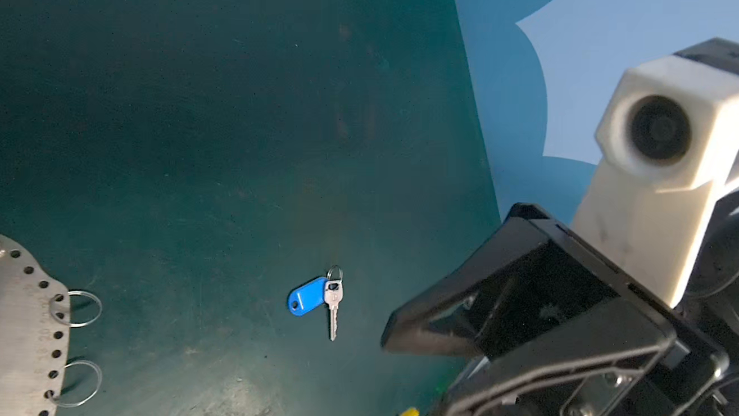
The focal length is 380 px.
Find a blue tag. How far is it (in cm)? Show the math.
Pixel: (307, 295)
Edge pixels: (288, 308), (324, 287)
Span in pixels = √((324 − 288)² + (308 − 287)²) = 42 px
Physical span ≈ 3.6 cm
Distance = focal length × physical span ÷ span in pixels = 380 × 3.6 ÷ 42 = 32.6 cm
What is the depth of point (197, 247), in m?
0.271
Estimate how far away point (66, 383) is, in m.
0.210
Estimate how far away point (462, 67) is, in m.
0.618
